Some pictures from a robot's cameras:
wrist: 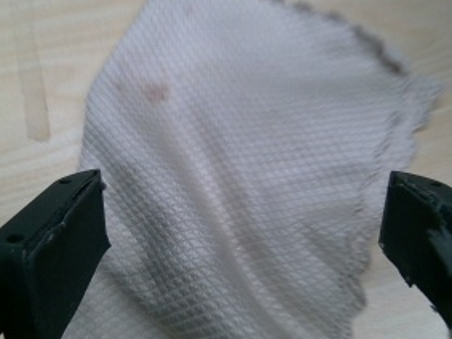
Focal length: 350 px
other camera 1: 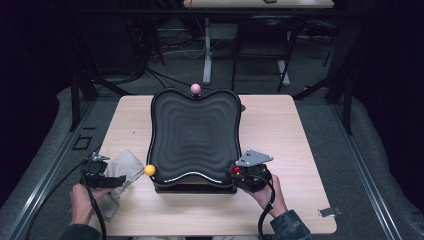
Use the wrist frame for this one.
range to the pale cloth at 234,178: 134 mm
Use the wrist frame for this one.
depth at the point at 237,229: 128 mm
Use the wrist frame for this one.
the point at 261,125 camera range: 140 mm
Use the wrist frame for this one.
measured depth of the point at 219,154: 136 mm
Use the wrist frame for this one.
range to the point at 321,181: 134 mm
